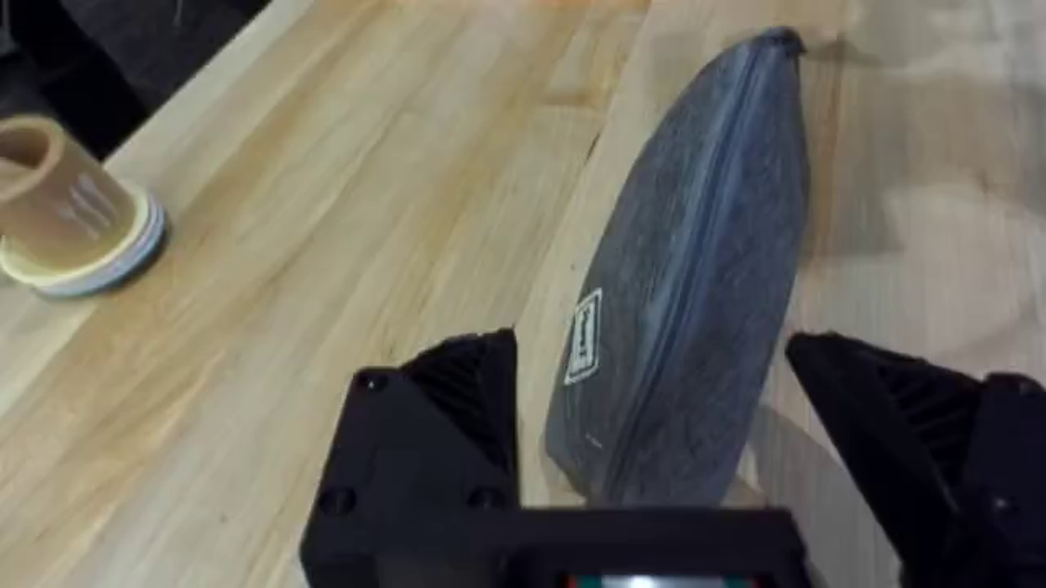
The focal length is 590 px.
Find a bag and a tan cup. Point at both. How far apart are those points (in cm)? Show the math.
Bag: pixel (692, 271), depth ~ 18.7 cm
Tan cup: pixel (67, 206), depth ~ 30.1 cm
Gap across the image ~ 28.5 cm
Depth gap = 30.1 - 18.7 = 11.4 cm
Total distance = sqrt(gap across the image**2 + depth gap**2) = sqrt(28.5**2 + 11.4**2) = 30.7 cm
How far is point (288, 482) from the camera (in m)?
0.26
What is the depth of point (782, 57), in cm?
27.2
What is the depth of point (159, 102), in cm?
185.6
